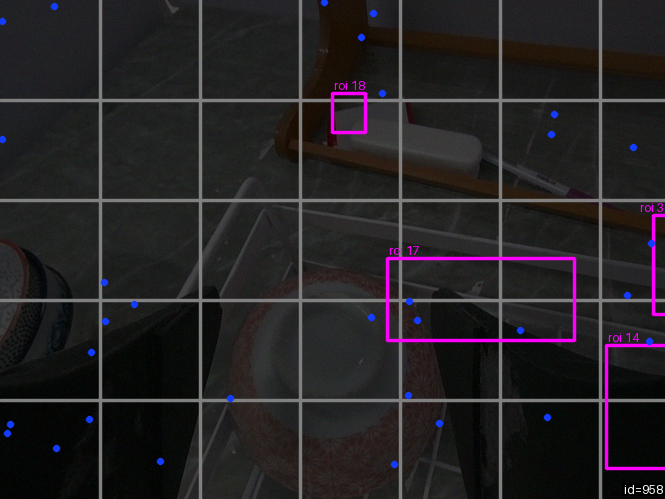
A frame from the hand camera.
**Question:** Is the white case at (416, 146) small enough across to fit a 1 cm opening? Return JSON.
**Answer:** {"value": false}

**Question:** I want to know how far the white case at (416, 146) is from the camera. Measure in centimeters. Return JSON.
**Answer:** {"value_cm": 31.4}

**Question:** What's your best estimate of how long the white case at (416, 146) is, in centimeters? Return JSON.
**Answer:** {"value_cm": 10.4}

